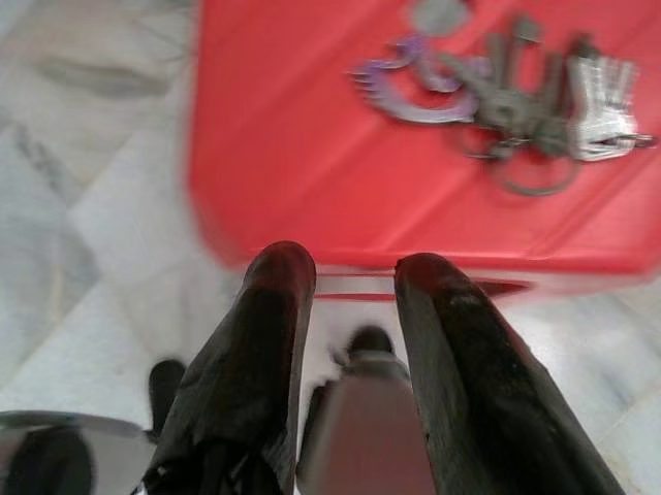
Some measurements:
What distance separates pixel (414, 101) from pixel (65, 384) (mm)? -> 731 mm
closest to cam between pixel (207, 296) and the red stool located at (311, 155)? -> the red stool located at (311, 155)
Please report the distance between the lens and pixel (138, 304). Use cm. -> 67.7 cm
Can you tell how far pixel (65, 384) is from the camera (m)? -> 0.678 m
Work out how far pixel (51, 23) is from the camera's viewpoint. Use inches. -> 32.3 in
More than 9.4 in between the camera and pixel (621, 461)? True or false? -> true
